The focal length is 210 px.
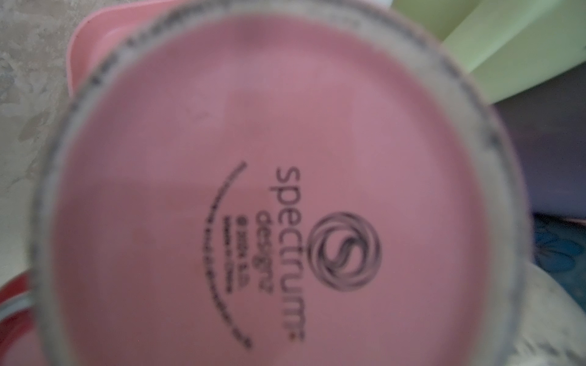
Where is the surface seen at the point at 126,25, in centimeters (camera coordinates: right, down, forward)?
(-11.3, -10.4, 14.9)

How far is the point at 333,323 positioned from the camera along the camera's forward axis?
0.142 ft

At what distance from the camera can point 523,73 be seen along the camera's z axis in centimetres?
8.7

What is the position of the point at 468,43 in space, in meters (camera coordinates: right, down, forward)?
(0.063, -0.042, 0.069)

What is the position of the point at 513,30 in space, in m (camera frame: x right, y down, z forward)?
(0.074, -0.044, 0.065)

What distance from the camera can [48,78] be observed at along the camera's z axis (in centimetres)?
15.6

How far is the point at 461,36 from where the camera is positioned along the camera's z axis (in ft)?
0.227

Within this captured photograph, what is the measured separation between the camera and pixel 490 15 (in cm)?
6.3

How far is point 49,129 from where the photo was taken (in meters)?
0.155

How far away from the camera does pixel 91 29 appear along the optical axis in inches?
5.68

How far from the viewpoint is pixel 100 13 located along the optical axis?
14.2cm

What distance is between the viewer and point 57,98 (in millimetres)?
155
